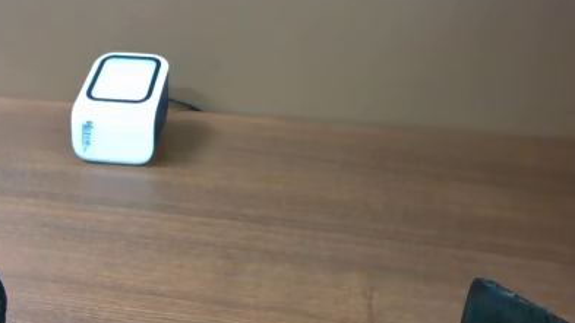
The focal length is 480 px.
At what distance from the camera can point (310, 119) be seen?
2.082 ft

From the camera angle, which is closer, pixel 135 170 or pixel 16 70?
pixel 135 170

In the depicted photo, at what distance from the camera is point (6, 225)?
39.0 centimetres

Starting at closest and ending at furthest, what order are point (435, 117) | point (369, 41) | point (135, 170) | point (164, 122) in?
point (135, 170) → point (164, 122) → point (369, 41) → point (435, 117)

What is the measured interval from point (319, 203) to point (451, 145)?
0.228 meters

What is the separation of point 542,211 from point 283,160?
26.0 cm

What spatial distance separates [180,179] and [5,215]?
16.6 centimetres

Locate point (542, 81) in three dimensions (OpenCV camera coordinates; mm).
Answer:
(307, -99, 606)

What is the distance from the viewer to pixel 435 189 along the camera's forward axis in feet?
1.685

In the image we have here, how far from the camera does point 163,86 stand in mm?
509

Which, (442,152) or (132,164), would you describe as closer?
(132,164)

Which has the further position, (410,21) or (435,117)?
(435,117)

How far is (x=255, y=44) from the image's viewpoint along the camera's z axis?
583 mm

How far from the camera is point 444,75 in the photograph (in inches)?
23.75

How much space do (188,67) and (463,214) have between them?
1.186 ft

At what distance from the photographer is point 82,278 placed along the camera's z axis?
1.144 feet

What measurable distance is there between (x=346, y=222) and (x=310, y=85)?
0.225 metres

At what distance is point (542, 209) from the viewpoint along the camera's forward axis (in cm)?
49.7

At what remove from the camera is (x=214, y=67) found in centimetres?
59.9

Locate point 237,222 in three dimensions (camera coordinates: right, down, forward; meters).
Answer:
(-0.046, 0.055, 0.429)

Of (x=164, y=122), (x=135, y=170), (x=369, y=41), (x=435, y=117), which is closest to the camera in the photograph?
(x=135, y=170)

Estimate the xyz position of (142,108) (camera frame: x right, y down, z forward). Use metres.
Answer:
(-0.151, -0.055, 0.480)

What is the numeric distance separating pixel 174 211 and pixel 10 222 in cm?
14.3
